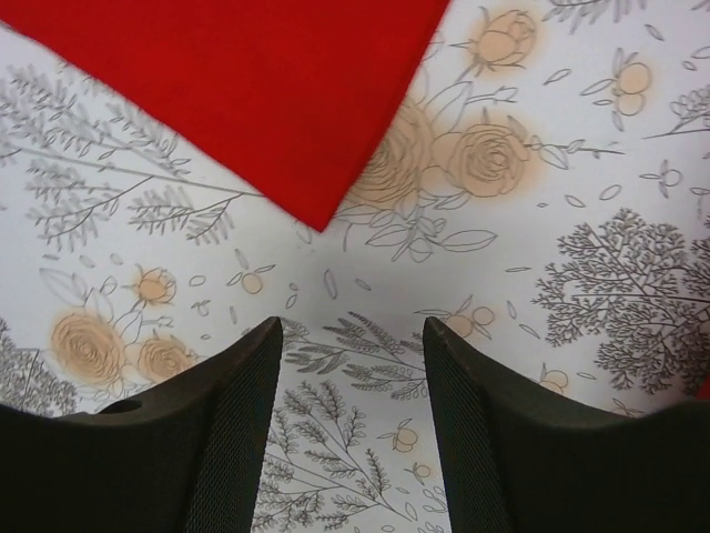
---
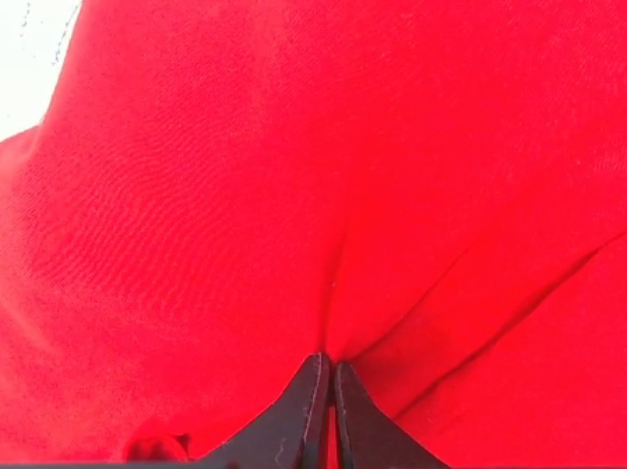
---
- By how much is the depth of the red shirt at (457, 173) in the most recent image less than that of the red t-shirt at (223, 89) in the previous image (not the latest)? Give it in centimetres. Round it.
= 4
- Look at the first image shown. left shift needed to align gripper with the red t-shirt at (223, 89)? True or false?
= True.
